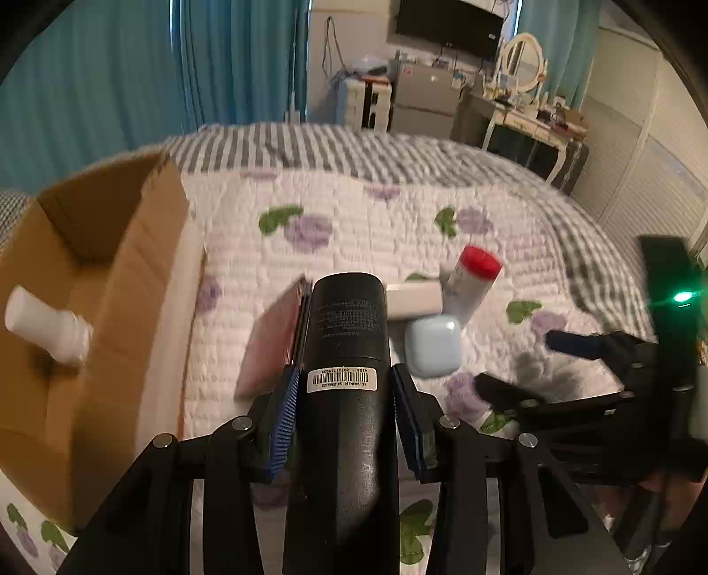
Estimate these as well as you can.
What is the distance between the camera and the open brown cardboard box at pixel (133, 274)?
A. 1.9 inches
B. 2.8 inches
C. 4.2 inches
D. 6.3 inches
C
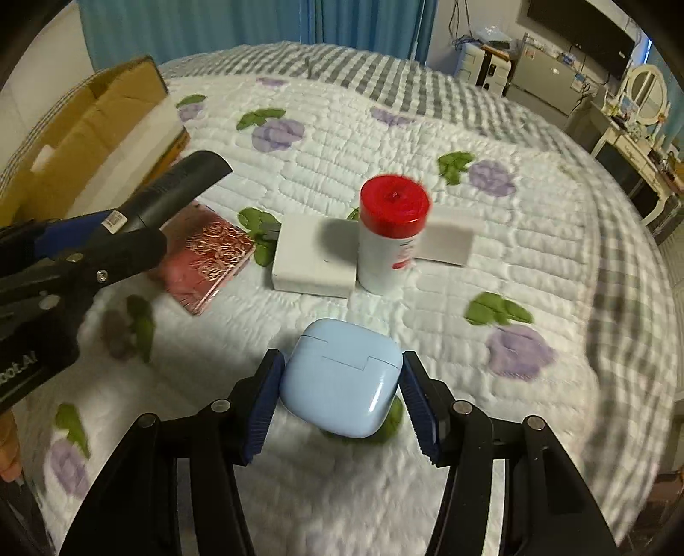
What is the distance between the camera and pixel (293, 486)?
A. 4.6 inches
B. 2.1 inches
C. 3.1 inches
D. 1.4 inches
A
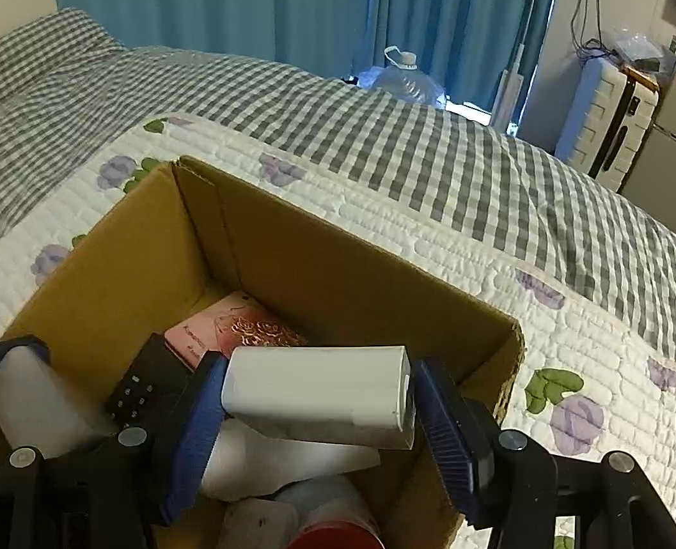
What is the distance between the camera and the bed at pixel (612, 341)?
A. 2.2 inches
B. 4.6 inches
C. 9.7 inches
D. 20.4 inches
C
